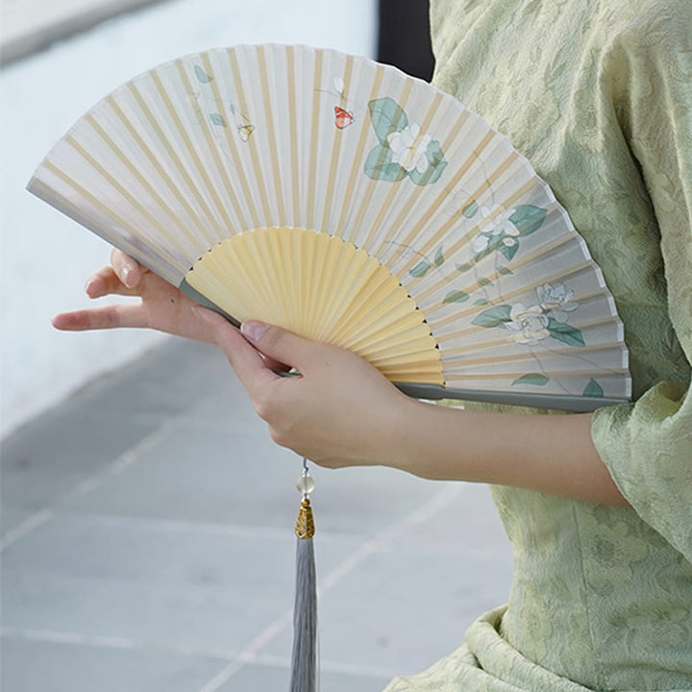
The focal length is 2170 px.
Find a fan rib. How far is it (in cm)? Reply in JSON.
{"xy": [517, 356], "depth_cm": 134.5}
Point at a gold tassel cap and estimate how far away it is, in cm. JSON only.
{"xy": [305, 520], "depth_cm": 145.6}
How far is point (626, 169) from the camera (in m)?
1.259
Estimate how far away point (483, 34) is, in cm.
142.5
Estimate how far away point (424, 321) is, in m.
1.370
